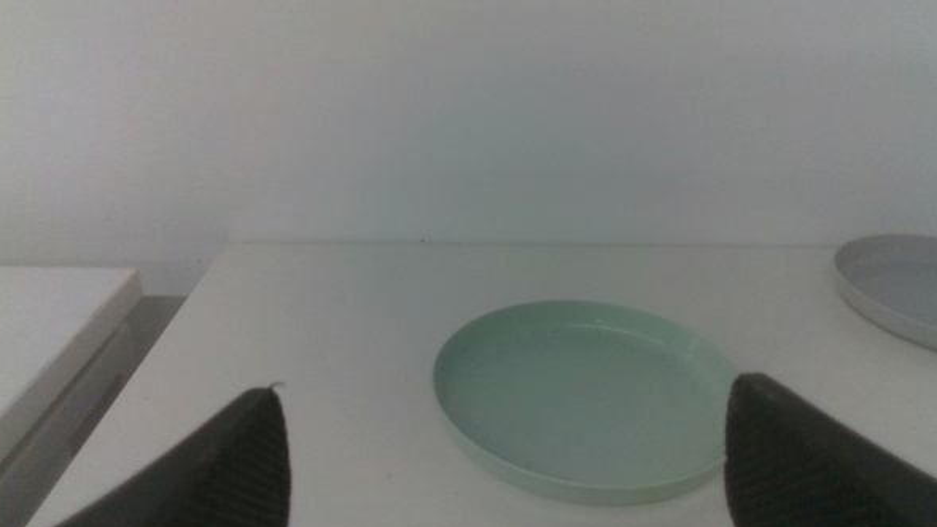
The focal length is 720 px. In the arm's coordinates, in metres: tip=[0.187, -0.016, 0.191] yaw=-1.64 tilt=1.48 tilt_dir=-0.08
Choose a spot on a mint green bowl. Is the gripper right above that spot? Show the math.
Mint green bowl: pixel (581, 386)
Spot straight below the gripper: below the image
Gap right in the image ≈ 0.069 m
Gap up in the image ≈ 0.272 m
Image right, in the arm's axes = (cos(yaw), sin(yaw)) = (cos(-1.64), sin(-1.64)) = (-0.069, -0.998)
Image up, in the arm's axes = (-sin(yaw), cos(yaw)) = (0.998, -0.069)
Move = gap right × image right + gap up × image up = 0.069 × (-0.069, -0.998) + 0.272 × (0.998, -0.069) = (0.267, -0.088) m
New position = tip + move = (0.187, -0.016) + (0.267, -0.088) = (0.454, -0.104) m
Distance to move = √(0.267² + (-0.088)²) = 0.281 m
Lined up (within 0.02 m)? 0.281 ≥ 0.02, so no
